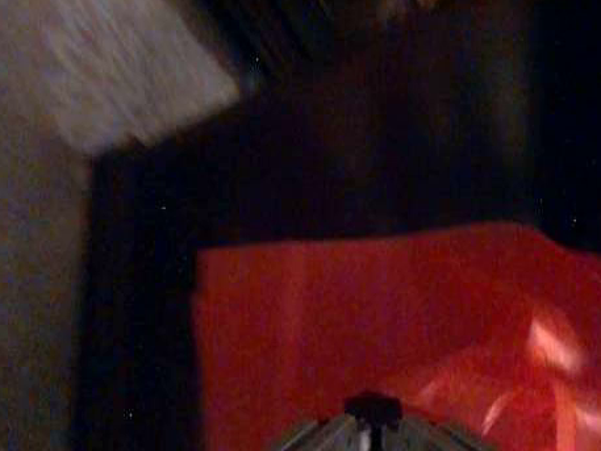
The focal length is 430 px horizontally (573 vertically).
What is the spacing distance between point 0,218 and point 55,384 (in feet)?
0.48

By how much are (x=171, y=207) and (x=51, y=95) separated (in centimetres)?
19.4

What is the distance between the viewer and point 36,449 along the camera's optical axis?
1.530 feet

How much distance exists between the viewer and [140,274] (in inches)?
20.06

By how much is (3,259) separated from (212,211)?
0.22 m

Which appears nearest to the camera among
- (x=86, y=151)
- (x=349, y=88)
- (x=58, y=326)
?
(x=349, y=88)

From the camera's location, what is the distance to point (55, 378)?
0.50 meters

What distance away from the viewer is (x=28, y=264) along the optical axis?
1.667 ft

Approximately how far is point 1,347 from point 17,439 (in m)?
0.07

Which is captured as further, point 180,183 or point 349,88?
point 180,183

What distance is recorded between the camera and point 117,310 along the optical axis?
1.641 ft

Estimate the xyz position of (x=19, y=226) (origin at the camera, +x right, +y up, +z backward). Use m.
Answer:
(-0.307, -0.003, -0.510)

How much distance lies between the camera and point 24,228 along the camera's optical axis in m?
0.51

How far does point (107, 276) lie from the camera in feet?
1.70

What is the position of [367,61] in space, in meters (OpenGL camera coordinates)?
(0.070, 0.127, -0.446)

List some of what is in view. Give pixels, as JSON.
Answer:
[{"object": "bag", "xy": [476, 367]}]

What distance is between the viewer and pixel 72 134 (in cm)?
59.4

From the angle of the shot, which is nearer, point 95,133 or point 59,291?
point 59,291
